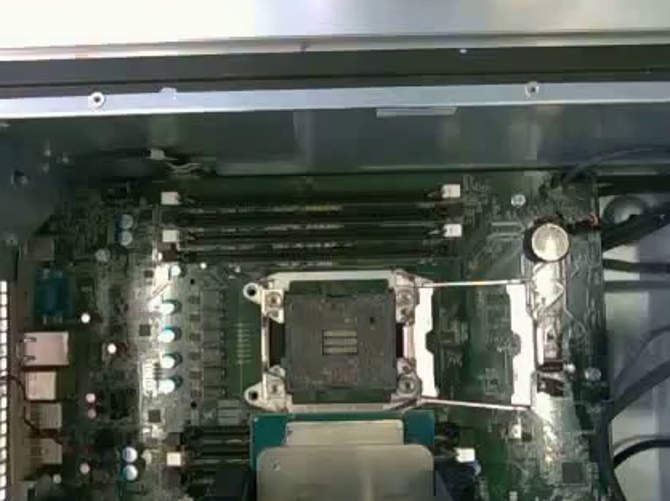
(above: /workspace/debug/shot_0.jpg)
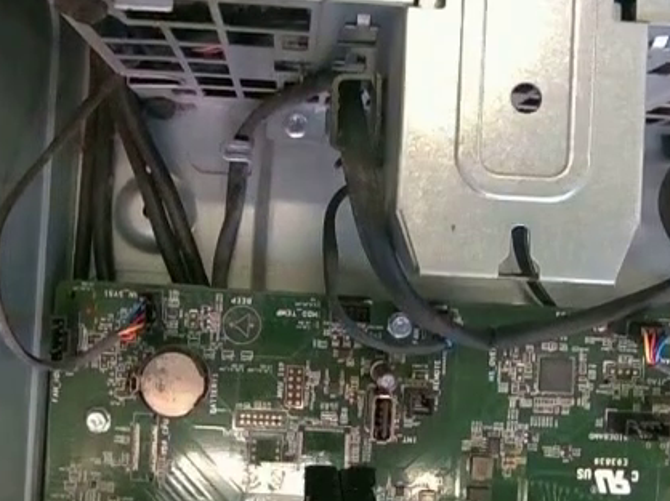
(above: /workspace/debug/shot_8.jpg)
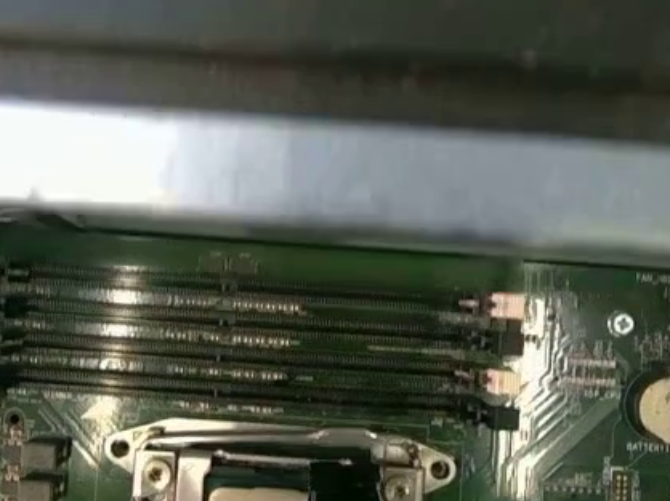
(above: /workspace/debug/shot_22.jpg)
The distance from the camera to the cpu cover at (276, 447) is 184 mm.
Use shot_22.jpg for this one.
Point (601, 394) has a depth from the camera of 194 mm.
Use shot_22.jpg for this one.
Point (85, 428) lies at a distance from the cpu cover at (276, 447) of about 56 mm.
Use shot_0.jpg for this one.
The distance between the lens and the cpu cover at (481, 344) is 345 mm.
